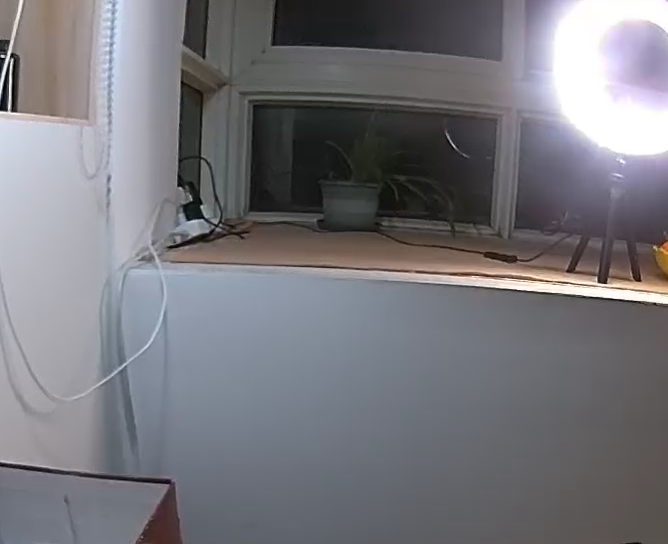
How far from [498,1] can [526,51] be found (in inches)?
5.79

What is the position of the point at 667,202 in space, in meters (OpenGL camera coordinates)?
(0.893, 0.217, -1.485)

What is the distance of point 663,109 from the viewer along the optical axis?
0.847 meters

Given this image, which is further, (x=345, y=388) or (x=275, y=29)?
(x=275, y=29)

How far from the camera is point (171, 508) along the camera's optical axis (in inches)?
16.91

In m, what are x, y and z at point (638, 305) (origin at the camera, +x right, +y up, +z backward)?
(0.423, -0.034, -0.783)

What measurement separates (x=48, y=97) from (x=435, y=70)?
3.192 feet

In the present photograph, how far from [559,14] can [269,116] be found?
2.598 feet

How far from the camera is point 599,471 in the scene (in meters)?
0.820

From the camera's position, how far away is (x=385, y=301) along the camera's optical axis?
2.613ft

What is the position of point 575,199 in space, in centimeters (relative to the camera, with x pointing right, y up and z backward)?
(61.6, 20.1, -149.1)

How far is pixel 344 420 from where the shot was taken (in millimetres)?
823

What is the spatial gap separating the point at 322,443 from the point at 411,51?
1028 millimetres

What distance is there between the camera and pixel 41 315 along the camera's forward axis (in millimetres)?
609

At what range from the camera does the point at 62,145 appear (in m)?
0.638

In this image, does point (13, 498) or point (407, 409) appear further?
point (407, 409)

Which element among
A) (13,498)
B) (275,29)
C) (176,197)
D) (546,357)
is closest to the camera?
(13,498)

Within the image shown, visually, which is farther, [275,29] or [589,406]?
[275,29]

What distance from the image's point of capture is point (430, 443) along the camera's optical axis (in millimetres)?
822

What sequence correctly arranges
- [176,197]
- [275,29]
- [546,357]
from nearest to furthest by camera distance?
[546,357]
[176,197]
[275,29]

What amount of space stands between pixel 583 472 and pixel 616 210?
403mm

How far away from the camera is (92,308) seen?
742 millimetres

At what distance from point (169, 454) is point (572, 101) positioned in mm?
803
